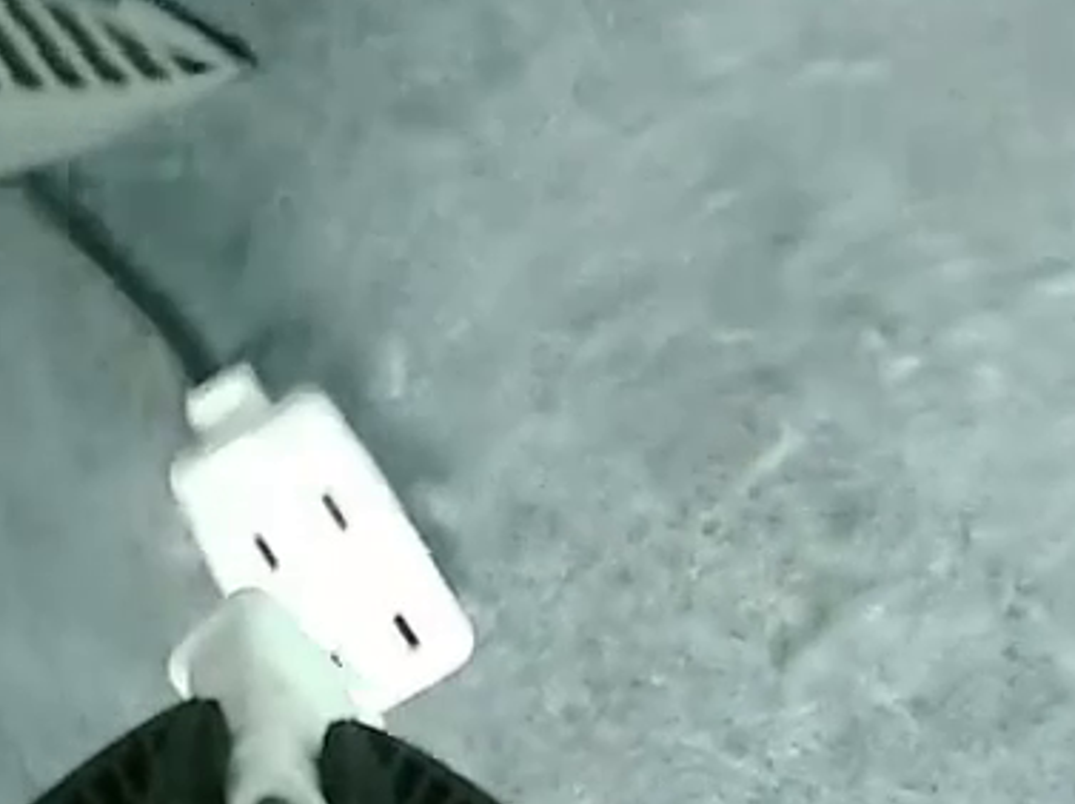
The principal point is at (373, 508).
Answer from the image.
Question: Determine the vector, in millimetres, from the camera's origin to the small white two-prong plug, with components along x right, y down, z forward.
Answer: [-12, 18, 135]

